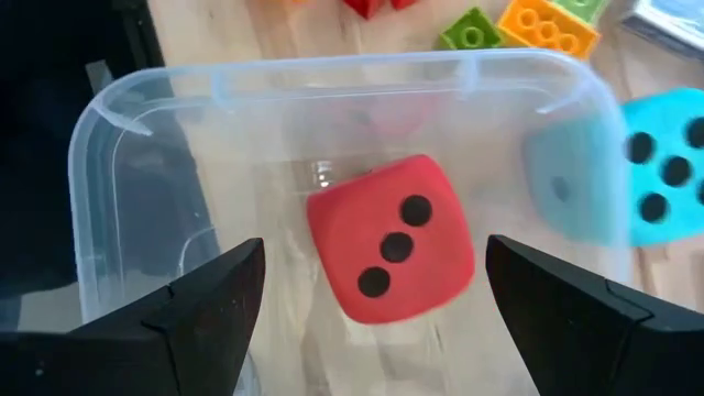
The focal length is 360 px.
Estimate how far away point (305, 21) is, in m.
0.262
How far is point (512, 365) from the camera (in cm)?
28.1
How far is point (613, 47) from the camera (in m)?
0.263
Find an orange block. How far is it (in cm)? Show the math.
Pixel: (536, 25)
Edge pixels: (502, 17), (600, 37)
Apparent size = √((600 − 502)² + (37 − 17)²) = 100 px
Physical size ≈ 6.8 cm
Distance from the camera = focal length × physical size / apparent size = 360 × 6.8 / 100 = 24.5 cm
